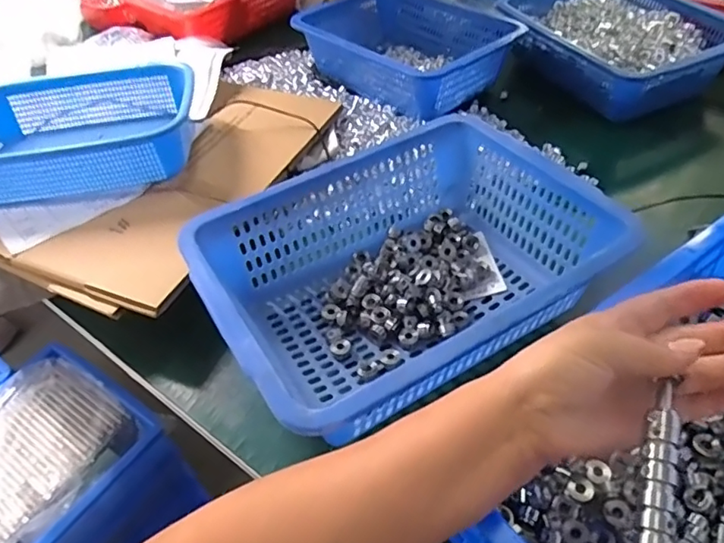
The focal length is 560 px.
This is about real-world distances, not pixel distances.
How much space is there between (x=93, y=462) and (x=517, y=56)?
3.155ft

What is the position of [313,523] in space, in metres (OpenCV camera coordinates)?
(-0.027, 0.140, 0.313)

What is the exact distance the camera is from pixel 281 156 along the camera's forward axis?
27.85 inches

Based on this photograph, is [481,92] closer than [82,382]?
Yes

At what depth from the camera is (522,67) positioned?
92.0cm

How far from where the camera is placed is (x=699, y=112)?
2.680 feet

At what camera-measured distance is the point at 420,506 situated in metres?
0.319

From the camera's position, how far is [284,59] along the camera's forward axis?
97.3 centimetres

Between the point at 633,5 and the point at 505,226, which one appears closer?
the point at 505,226

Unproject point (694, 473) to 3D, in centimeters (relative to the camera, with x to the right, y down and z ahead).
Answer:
(25.2, 15.4, 42.7)

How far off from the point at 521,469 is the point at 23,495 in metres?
0.804

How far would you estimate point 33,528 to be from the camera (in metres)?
0.824

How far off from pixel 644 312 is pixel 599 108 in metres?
0.543

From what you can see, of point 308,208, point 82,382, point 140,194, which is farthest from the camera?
point 82,382

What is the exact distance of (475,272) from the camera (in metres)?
0.615

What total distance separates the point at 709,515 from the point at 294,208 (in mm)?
445

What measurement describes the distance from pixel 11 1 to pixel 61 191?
0.624 m

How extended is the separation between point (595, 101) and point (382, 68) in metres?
0.322

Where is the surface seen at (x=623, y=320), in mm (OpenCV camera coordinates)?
(161, 30, 347)

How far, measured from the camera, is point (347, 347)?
1.839 ft

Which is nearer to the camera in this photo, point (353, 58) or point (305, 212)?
point (305, 212)

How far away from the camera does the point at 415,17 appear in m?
1.005

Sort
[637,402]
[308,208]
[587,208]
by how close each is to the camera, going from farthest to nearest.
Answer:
[308,208] > [587,208] > [637,402]
